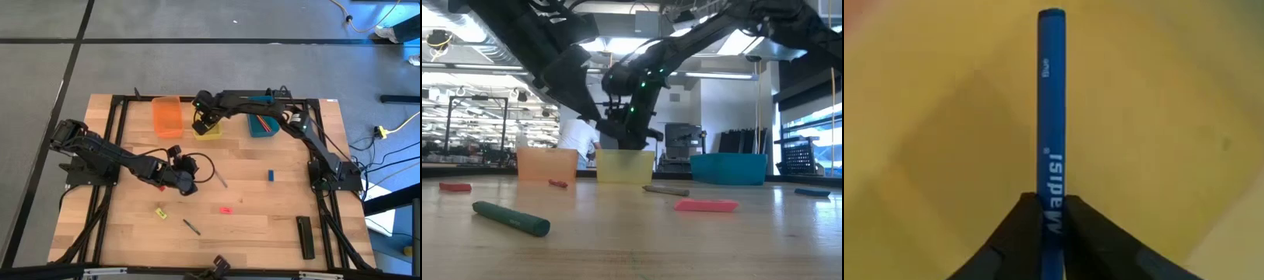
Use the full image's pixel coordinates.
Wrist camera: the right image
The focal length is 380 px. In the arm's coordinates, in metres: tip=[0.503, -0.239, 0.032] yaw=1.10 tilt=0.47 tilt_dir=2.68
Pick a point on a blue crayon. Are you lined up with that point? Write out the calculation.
Blue crayon: at (1048, 149)
Where the gripper would land: (1046, 212)
Gap right in the picture: about -0.001 m
Gap up in the picture: about 0.017 m
Picture right, in the arm's axes = (cos(yaw), sin(yaw)) = (cos(1.10), sin(1.10)) = (0.454, 0.891)
Picture up, in the arm's axes = (-sin(yaw), cos(yaw)) = (-0.891, 0.454)
Move = gap right * picture right + gap up * picture up = -0.001 * (0.454, 0.891) + 0.017 * (-0.891, 0.454) = (-0.016, 0.007) m
New position = tip + move = (0.503, -0.239) + (-0.016, 0.007) = (0.487, -0.232) m
Distance to move = sqrt((-0.016)^2 + 0.007^2) = 0.017 m
Lined up (within 0.02 m)? 0.017 < 0.02, so yes
